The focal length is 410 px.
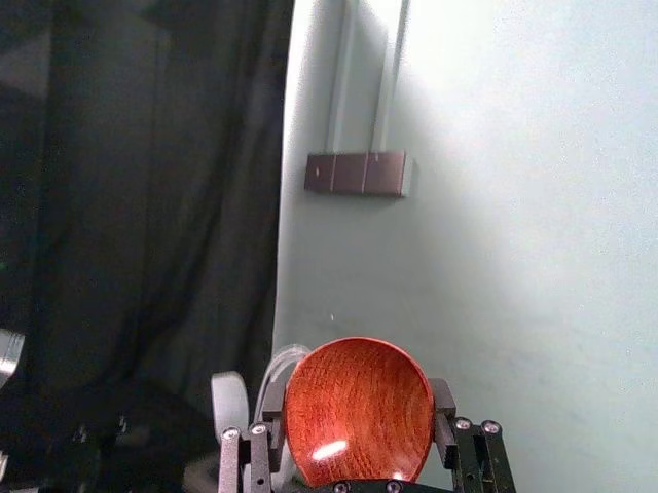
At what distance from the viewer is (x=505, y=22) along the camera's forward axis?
738 mm

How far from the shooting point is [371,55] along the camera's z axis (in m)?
0.914

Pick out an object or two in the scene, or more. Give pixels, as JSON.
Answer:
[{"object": "red-brown bowl", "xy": [359, 410]}]

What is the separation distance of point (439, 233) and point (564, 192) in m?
0.228

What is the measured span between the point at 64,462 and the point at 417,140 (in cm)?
76.3

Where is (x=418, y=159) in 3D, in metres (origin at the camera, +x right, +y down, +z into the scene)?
(0.187, -0.181, 0.835)

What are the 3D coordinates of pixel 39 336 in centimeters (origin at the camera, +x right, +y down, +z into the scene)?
(-53.8, 16.6, 74.8)

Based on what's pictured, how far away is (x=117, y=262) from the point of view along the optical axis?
32.30 inches

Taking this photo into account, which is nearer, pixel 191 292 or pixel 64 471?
pixel 64 471

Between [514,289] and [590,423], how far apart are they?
0.776 ft

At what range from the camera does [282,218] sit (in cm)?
106.7

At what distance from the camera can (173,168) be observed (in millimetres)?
869

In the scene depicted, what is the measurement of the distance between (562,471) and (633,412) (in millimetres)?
150

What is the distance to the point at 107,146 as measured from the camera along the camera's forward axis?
779 millimetres

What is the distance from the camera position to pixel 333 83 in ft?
3.191

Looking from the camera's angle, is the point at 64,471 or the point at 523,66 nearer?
the point at 64,471

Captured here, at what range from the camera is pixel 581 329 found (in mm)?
649

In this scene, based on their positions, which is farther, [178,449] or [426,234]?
[426,234]
